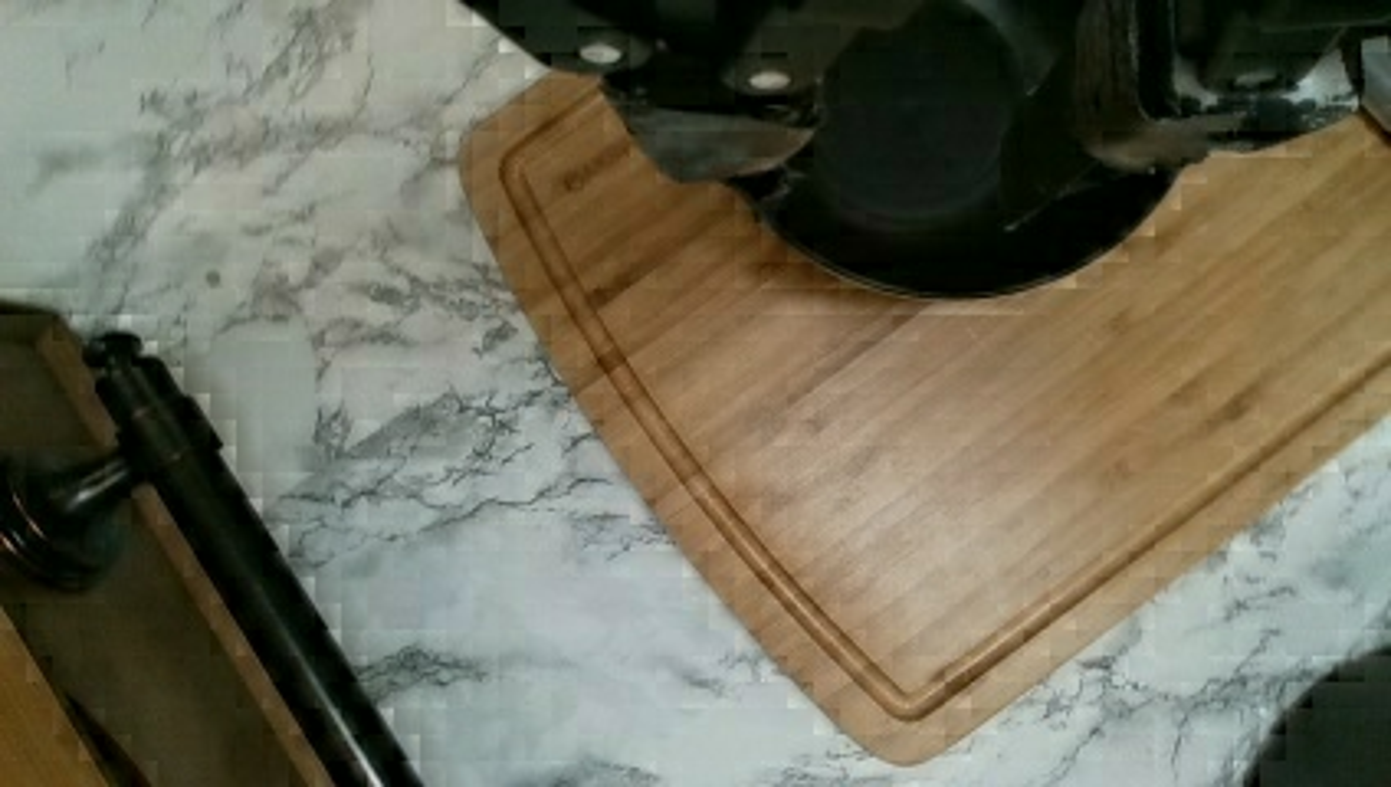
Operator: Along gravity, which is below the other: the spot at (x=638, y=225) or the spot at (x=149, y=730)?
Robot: The spot at (x=638, y=225) is lower.
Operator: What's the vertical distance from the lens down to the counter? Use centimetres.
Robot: The camera is at 40.1 centimeters.
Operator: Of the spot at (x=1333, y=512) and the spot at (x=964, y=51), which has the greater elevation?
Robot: The spot at (x=964, y=51) is higher.
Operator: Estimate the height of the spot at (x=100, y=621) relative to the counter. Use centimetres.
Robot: Its height is 7.5 centimeters.
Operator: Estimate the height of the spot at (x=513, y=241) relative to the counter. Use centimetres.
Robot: Its height is 2.1 centimeters.
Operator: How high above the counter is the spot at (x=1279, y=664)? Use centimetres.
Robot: Its height is 0.0 centimeters.
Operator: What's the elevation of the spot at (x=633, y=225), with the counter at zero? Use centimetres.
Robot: Its height is 2.1 centimeters.
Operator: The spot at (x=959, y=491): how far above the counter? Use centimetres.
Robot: It's 2.0 centimeters up.
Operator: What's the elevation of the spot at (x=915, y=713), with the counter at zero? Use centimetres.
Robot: Its height is 1.8 centimeters.
